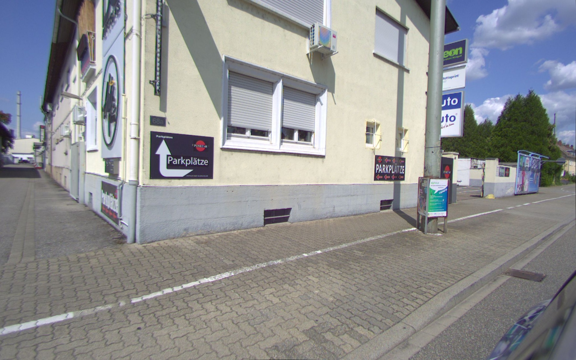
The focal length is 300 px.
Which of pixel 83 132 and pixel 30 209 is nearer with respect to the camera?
pixel 30 209

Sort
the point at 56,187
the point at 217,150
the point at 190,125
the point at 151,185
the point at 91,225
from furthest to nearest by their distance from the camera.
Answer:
the point at 56,187, the point at 91,225, the point at 217,150, the point at 190,125, the point at 151,185

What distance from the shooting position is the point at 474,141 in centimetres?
5916

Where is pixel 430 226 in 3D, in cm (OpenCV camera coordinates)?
(342, 114, 697)

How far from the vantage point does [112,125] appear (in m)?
6.83

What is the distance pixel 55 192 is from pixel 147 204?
12828 millimetres

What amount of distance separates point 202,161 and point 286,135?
2614mm

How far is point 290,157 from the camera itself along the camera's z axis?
7.29 m

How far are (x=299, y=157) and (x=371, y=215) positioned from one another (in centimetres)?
308

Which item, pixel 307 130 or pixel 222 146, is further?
pixel 307 130

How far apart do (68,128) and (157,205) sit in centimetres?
1249

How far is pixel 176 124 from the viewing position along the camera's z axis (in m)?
5.45

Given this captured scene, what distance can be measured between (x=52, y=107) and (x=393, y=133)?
31707 millimetres

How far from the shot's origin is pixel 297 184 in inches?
291

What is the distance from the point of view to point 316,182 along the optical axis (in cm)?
789

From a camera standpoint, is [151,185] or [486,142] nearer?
[151,185]

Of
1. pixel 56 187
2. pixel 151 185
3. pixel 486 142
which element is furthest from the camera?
pixel 486 142

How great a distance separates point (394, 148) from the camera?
1035 centimetres

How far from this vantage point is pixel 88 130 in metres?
10.2

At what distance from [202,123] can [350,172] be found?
15.7 ft

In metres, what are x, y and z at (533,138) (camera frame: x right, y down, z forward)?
(35.61, -5.21, 42.51)

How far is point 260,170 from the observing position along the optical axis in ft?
22.1

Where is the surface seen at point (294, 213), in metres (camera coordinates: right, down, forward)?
(0.25, 0.88, 7.35)
